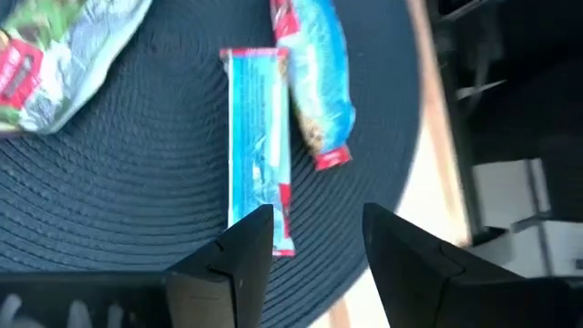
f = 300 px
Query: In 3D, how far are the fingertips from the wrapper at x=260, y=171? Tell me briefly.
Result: It's 62 millimeters.
